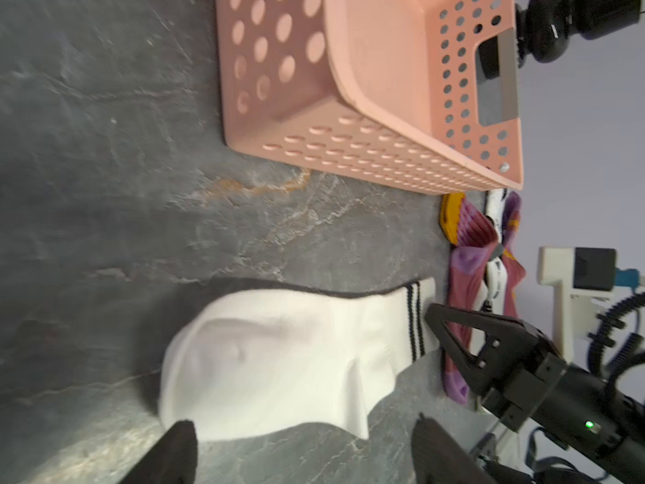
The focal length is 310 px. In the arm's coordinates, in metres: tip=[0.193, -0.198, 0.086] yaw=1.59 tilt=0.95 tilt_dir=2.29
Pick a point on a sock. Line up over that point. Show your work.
Sock: pixel (281, 359)
Where the gripper would land: (298, 438)
Gap right in the image ≈ 0.053 m (measured in the arm's xy plane; from this camera angle, the point appears left of the landing spot)
Gap up in the image ≈ 0.005 m
Image right, in the arm's axes = (cos(yaw), sin(yaw)) = (cos(1.59), sin(1.59)) = (-0.019, 1.000)
Image up, in the arm's axes = (-sin(yaw), cos(yaw)) = (-1.000, -0.019)
Move = gap right · image right + gap up · image up = 0.053 · (-0.019, 1.000) + 0.005 · (-1.000, -0.019) = (-0.006, 0.053) m
New position = tip + move = (0.193, -0.198) + (-0.006, 0.053) = (0.187, -0.145) m
Length of the move = √((-0.006)² + 0.053²) = 0.053 m
Lined up before the move (within 0.02 m)? 0.053 ≥ 0.02, so no
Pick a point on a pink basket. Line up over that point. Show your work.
Pink basket: pixel (348, 68)
Where the gripper would land: (298, 438)
Gap right in the image ≈ 0.007 m
Gap up in the image ≈ 0.107 m
Image right, in the arm's axes = (cos(yaw), sin(yaw)) = (cos(1.59), sin(1.59)) = (-0.019, 1.000)
Image up, in the arm's axes = (-sin(yaw), cos(yaw)) = (-1.000, -0.019)
Move = gap right · image right + gap up · image up = 0.007 · (-0.019, 1.000) + 0.107 · (-1.000, -0.019) = (-0.107, 0.005) m
New position = tip + move = (0.193, -0.198) + (-0.107, 0.005) = (0.086, -0.193) m
Length of the move = √((-0.107)² + 0.005²) = 0.107 m
Lined up before the move (within 0.02 m)? 0.107 ≥ 0.02, so no
